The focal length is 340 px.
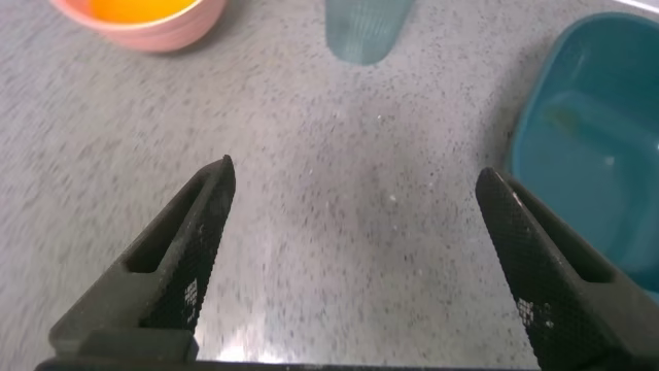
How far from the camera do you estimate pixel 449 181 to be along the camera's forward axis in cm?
31.4

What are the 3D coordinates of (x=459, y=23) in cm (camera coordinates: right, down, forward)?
(14.3, -17.9, 35.9)

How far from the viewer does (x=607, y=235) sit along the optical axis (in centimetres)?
30.9

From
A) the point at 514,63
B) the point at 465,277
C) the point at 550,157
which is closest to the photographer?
the point at 465,277

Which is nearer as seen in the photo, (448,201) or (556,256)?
(556,256)

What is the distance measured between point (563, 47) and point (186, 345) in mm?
335

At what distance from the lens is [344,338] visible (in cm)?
27.6

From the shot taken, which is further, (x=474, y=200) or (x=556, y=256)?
(x=474, y=200)

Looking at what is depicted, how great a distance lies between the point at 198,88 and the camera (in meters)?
0.32

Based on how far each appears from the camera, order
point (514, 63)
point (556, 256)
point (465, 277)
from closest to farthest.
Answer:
1. point (556, 256)
2. point (465, 277)
3. point (514, 63)

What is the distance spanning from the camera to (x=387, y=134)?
32.3 cm

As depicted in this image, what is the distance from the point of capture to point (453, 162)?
0.32 meters

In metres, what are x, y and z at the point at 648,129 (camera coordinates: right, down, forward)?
(0.314, -0.058, 0.323)

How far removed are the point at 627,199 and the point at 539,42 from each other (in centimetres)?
18.3

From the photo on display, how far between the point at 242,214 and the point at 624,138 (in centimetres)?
37.9

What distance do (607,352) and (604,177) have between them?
0.34 meters

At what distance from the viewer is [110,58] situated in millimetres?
327

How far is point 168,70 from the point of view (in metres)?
0.33

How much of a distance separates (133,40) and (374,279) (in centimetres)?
28.5

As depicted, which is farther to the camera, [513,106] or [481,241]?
[513,106]

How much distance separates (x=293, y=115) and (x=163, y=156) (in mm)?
126

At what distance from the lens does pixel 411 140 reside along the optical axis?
32.2 centimetres

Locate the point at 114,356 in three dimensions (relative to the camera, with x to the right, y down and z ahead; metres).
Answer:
(-0.038, 0.030, 0.059)
